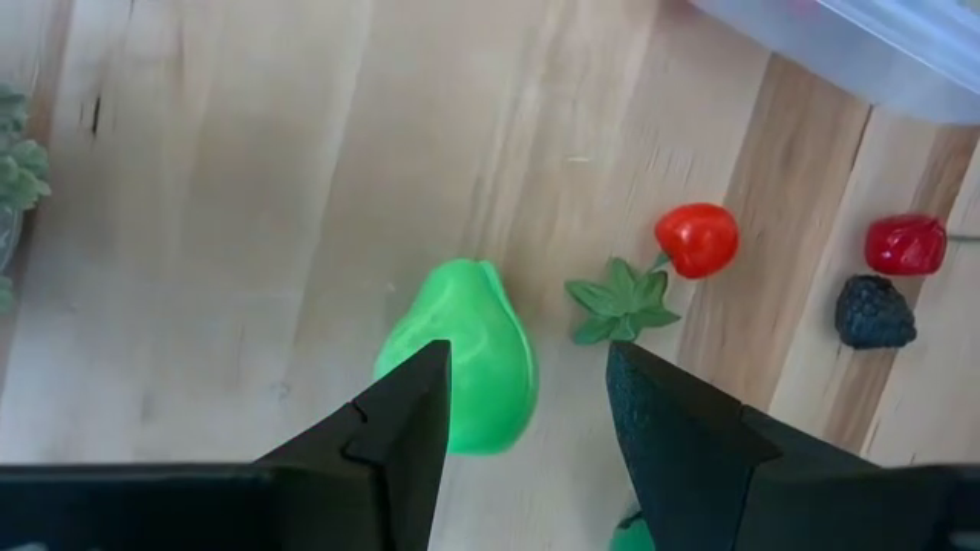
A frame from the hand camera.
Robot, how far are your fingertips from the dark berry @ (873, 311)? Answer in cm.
14.0cm
